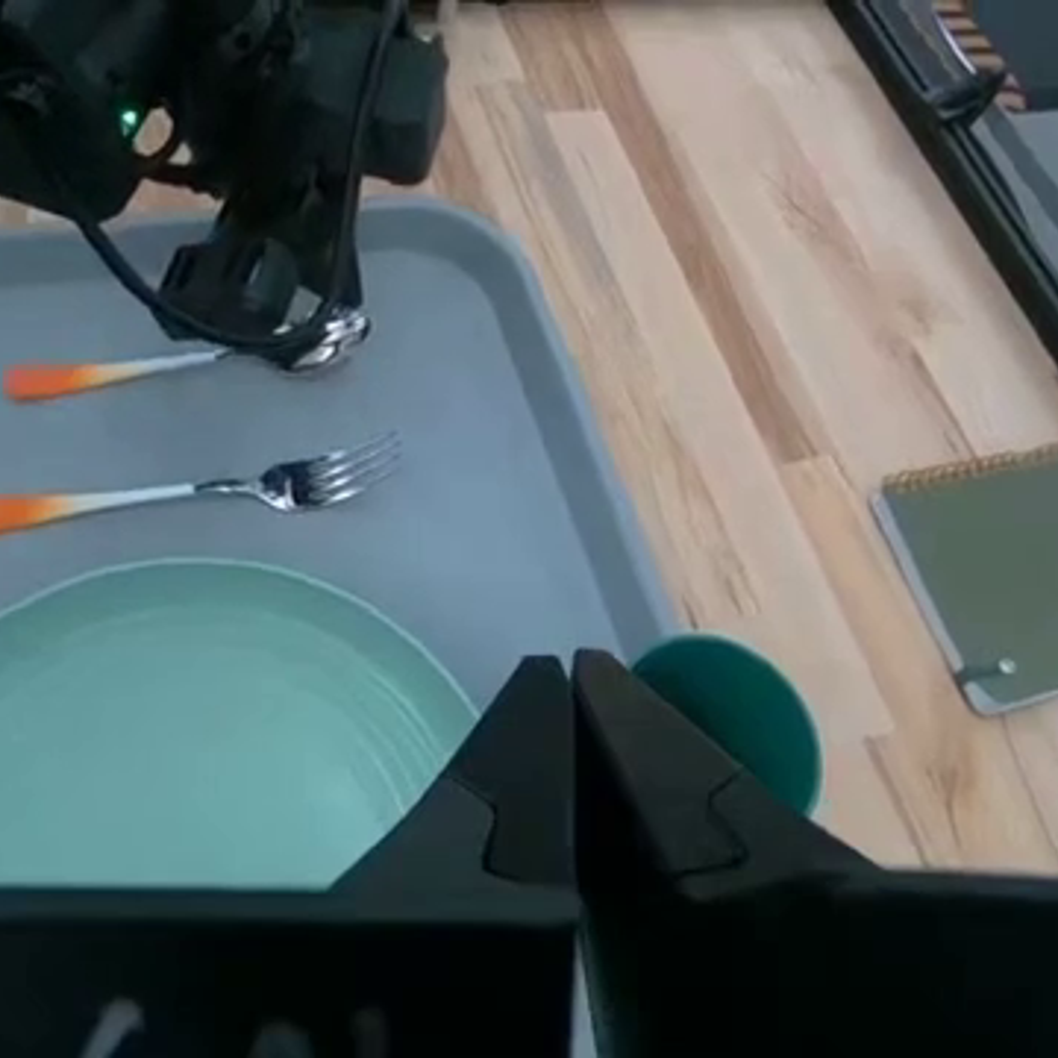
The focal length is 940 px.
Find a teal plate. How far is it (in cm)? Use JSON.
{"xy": [186, 730], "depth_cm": 38.8}
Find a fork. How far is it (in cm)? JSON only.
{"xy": [315, 483], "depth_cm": 45.9}
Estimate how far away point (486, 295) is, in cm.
53.2
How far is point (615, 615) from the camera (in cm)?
45.7
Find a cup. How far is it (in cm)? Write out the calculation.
Location: (706, 674)
Opposite edges: (670, 640), (821, 771)
Span in the image = sqrt((821 - 670)^2 + (771 - 640)^2) = 200 px
Real span ≈ 7.0 cm
Depth = focal length * real span / span in the image = 940 * 7.0 / 200 = 32.9 cm
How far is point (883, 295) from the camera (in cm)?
59.6
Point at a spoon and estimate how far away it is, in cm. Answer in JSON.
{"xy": [33, 380], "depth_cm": 45.8}
